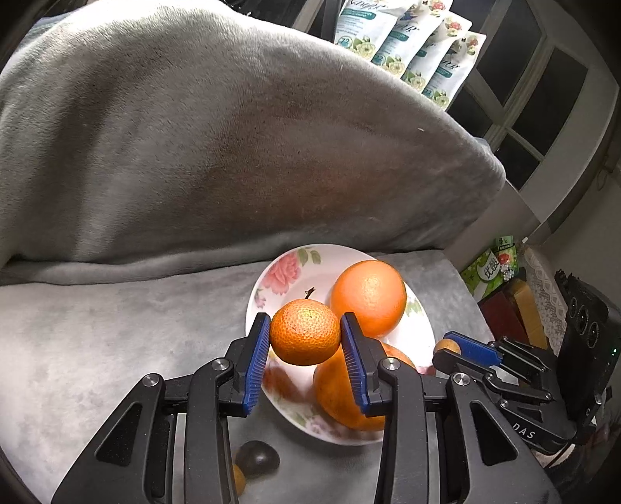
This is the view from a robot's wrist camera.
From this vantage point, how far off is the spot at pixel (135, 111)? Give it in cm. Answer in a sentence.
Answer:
In this image, the depth of the spot at pixel (135, 111) is roughly 8.4 centimetres.
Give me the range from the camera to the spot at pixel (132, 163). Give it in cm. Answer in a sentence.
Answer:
The spot at pixel (132, 163) lies at roughly 10.3 centimetres from the camera.
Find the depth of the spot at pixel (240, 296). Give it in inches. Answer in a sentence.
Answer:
Measured from the camera, the spot at pixel (240, 296) is 7.6 inches away.
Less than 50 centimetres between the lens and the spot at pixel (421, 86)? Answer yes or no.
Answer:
Yes.
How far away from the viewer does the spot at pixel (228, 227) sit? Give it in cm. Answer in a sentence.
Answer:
Along the camera's viewing axis, the spot at pixel (228, 227) is 17.8 centimetres out.
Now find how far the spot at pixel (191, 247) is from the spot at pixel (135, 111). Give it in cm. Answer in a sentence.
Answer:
A string stretched from the spot at pixel (135, 111) to the spot at pixel (191, 247) would measure 12.0 centimetres.
